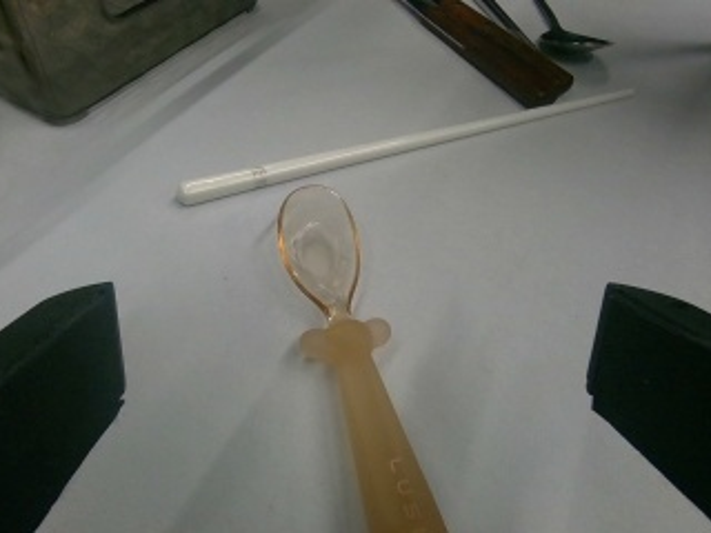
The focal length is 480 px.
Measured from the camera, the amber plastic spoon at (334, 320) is 15.2 centimetres away.
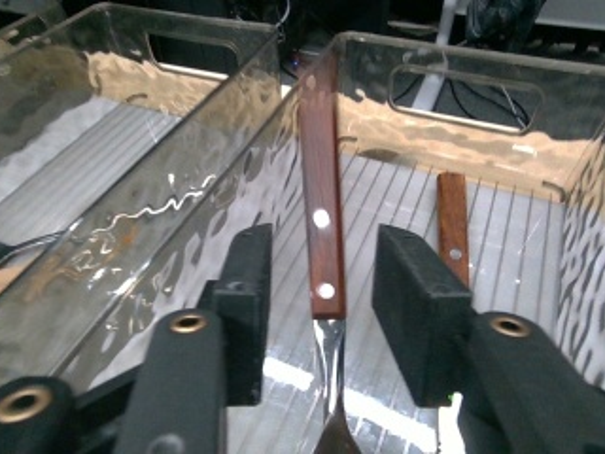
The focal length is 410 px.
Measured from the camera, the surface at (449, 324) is 7.2 centimetres away.
